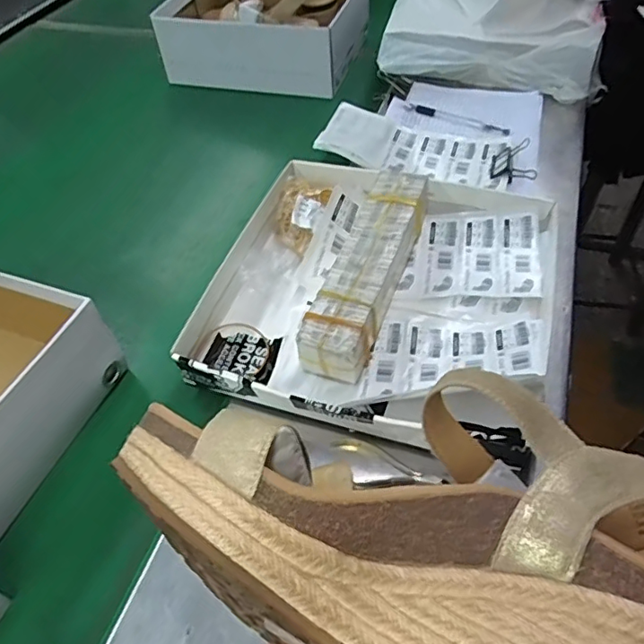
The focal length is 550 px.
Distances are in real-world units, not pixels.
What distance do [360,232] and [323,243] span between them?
5.4 centimetres

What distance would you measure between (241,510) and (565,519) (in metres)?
0.121

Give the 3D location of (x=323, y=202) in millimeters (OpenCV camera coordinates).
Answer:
(2, -137, 629)

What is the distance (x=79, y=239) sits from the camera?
69.0cm

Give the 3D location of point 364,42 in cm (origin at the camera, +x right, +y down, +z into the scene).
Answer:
(7.8, -51.4, 101.5)

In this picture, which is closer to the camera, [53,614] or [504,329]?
[53,614]

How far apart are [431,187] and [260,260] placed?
0.719 feet

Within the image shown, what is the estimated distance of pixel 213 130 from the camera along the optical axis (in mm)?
907

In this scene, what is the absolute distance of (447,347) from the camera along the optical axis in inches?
21.18

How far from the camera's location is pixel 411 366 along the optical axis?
20.61 inches

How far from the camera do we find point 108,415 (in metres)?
0.534

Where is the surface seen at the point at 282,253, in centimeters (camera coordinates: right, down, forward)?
(-4.4, -7.6, 61.5)

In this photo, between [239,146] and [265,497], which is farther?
[239,146]

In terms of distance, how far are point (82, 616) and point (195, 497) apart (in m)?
0.310

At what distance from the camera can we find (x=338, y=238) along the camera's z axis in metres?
0.625

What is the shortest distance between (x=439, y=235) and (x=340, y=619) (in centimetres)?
49.5

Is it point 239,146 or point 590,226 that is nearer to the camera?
point 239,146

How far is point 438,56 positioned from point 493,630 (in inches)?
32.59

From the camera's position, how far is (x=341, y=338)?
486 mm

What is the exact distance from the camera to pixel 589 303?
4.883ft

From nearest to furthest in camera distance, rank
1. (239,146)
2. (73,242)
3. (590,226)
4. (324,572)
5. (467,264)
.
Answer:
1. (324,572)
2. (467,264)
3. (73,242)
4. (239,146)
5. (590,226)

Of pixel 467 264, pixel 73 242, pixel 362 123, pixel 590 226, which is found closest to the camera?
pixel 467 264

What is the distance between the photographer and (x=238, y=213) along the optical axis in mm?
718
